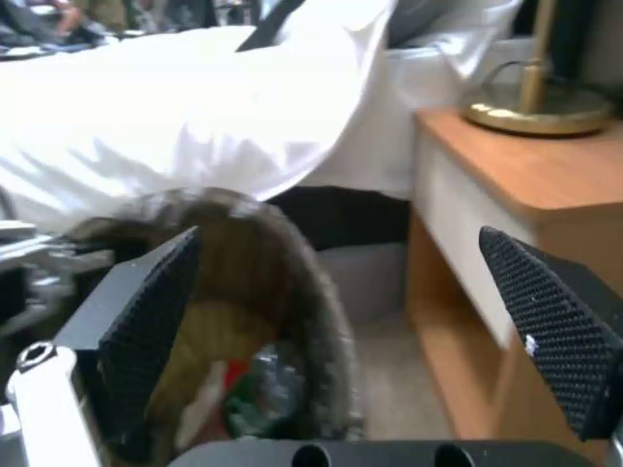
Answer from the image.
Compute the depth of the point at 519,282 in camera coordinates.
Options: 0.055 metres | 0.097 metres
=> 0.097 metres
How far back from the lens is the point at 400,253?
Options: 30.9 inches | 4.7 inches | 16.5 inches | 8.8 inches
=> 30.9 inches
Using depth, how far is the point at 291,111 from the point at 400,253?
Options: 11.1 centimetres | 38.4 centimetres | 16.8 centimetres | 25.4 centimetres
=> 38.4 centimetres
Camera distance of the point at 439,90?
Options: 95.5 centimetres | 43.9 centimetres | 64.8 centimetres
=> 64.8 centimetres
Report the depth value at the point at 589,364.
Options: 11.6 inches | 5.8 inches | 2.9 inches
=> 2.9 inches
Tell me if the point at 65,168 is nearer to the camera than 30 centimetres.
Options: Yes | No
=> No
